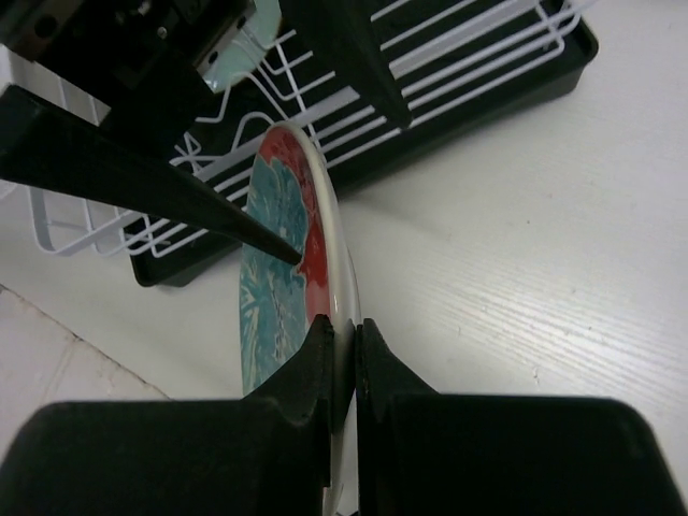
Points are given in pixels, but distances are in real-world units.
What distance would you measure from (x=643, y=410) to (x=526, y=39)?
27.3 cm

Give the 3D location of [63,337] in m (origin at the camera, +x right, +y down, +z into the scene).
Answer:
(-0.298, 0.080, 0.437)

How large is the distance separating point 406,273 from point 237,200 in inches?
6.02

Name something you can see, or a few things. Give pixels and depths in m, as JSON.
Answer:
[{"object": "dish rack", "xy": [462, 59], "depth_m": 0.311}]

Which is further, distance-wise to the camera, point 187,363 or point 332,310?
point 187,363

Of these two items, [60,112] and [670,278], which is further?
[670,278]

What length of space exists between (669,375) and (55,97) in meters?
0.54

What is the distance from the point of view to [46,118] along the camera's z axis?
0.352ft

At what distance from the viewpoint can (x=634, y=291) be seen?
0.30 m

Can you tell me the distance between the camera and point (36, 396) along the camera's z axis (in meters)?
0.43

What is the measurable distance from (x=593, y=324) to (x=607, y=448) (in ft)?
1.04

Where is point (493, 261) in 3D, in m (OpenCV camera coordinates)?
(0.114, 0.001, 0.333)

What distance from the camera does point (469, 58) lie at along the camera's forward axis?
0.31 metres

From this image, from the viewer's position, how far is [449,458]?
31 millimetres

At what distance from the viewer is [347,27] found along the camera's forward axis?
158mm

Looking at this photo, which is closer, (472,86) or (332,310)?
(332,310)

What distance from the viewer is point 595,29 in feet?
1.12

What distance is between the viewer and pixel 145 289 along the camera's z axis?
1.389 ft
